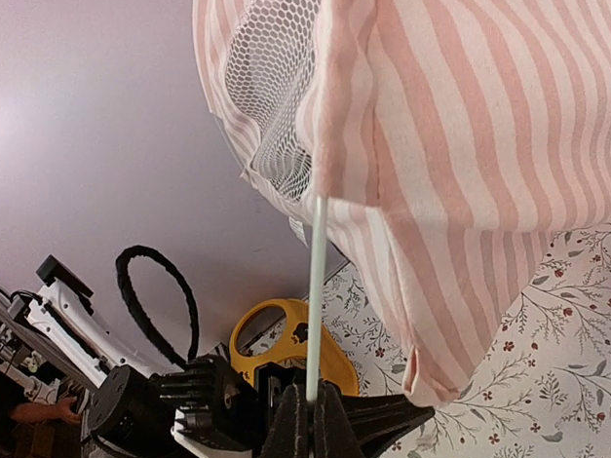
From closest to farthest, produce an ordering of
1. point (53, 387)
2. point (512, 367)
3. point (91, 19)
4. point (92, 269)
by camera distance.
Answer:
point (512, 367), point (91, 19), point (92, 269), point (53, 387)

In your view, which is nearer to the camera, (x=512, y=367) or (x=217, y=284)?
(x=512, y=367)

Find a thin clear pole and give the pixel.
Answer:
(316, 288)

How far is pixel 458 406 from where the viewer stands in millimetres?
371

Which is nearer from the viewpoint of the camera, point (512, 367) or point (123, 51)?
point (512, 367)

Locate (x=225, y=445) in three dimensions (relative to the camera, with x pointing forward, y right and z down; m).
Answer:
(0.127, -0.036, 0.099)

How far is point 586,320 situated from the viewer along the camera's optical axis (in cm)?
33.9

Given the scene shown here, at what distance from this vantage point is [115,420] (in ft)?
0.530

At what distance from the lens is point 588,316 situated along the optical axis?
34.1cm

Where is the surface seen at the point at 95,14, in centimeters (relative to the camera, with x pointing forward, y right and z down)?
(42.1, -37.3, -38.0)

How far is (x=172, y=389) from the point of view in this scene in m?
0.119

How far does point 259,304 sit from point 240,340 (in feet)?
0.313

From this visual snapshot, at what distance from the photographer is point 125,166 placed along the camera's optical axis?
0.540m

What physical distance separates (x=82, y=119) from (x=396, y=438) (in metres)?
0.634

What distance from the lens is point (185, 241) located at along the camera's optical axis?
0.634 metres

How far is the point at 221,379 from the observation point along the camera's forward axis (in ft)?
0.431

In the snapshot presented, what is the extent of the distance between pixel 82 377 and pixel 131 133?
1.786ft

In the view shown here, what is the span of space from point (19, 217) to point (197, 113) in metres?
0.408
